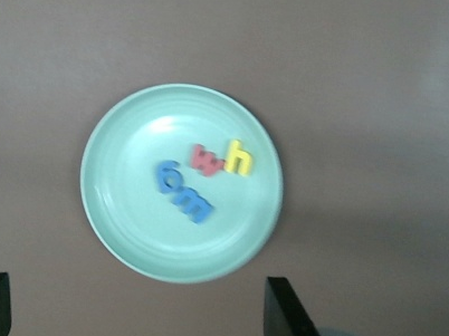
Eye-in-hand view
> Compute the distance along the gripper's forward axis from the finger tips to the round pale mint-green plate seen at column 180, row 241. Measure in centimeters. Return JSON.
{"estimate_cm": 28.5}
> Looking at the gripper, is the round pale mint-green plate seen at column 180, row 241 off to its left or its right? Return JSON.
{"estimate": "right"}
